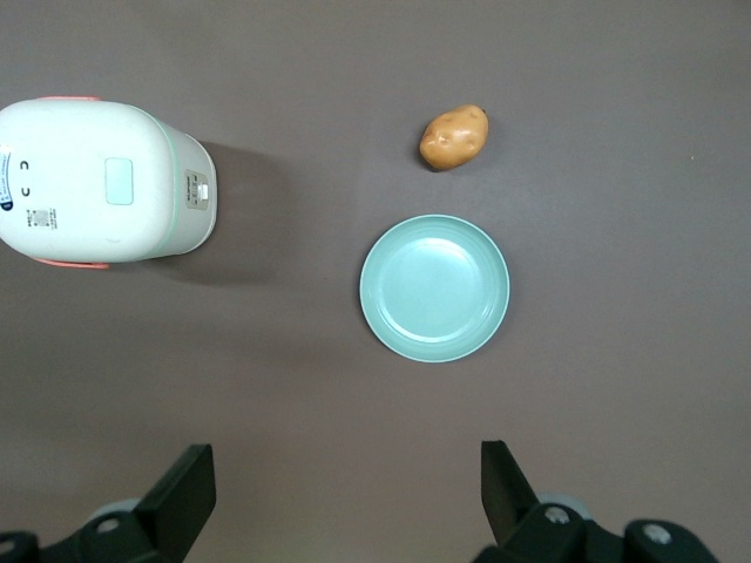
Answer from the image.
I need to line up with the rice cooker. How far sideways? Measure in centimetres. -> 26cm to the left
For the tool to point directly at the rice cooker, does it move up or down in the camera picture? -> up
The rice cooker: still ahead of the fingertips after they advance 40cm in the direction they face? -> nope
